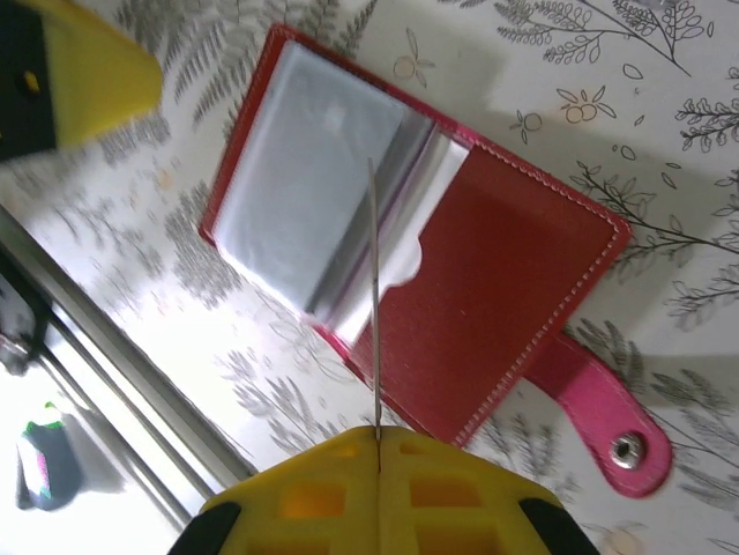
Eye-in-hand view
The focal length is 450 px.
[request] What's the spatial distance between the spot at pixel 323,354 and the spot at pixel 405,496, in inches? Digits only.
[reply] 5.6
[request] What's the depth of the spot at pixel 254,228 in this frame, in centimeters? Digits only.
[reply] 19.6
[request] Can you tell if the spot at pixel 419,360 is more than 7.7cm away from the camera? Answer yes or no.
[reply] Yes
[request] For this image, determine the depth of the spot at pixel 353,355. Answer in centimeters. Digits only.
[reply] 18.7
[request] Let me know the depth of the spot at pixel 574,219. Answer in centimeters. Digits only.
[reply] 14.0
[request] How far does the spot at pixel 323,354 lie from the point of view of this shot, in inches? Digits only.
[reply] 8.0
